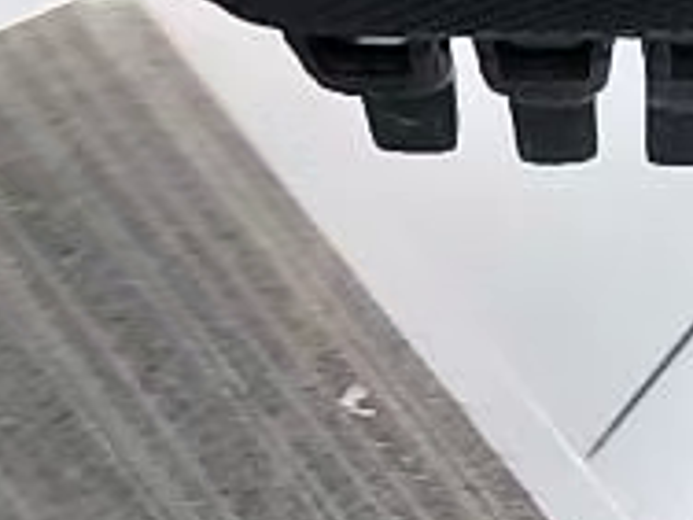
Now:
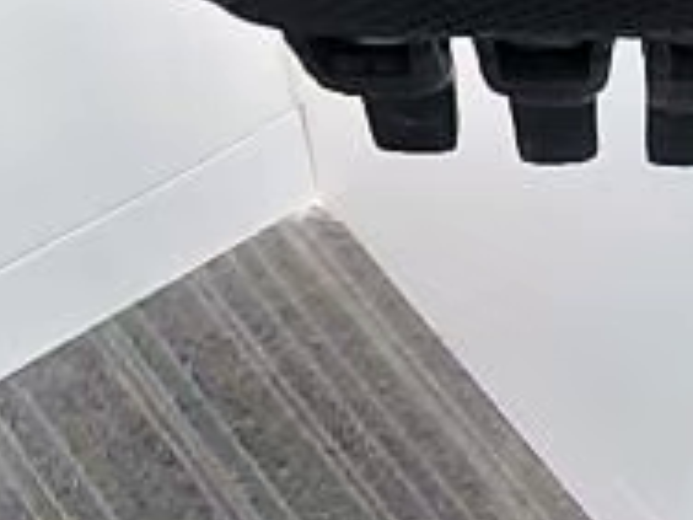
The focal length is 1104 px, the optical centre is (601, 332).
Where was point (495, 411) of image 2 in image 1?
[305, 217]
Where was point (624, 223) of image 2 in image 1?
out of view
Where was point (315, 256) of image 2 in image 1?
[113, 42]
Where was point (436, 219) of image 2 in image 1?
out of view
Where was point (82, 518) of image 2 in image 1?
out of view
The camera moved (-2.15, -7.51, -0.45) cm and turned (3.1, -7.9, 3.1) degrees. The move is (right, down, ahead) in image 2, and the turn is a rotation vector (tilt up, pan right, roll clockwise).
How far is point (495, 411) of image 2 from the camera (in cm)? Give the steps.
In image 1: (305, 217)
Lens distortion: small
With the camera's turn undone = (305, 217) rotated by (-3.1, 7.9, -3.1) degrees = (460, 291)
Shift in y = 291 - 411 = -120 px
Pixels from centre = 291 - 332 = -41 px
Depth = (focal length × move down - pixels from centre × move ahead) / shift = (1104 × (-7.51) - (-41) × (-0.45)) / (-120) = (-8291.04 - 18.45) / (-120) = -8309.49 / (-120) = 69.2 cm
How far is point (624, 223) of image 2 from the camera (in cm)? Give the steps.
In image 1: out of view, so can't triangulate
Estimated depth ≈ 41.0 cm
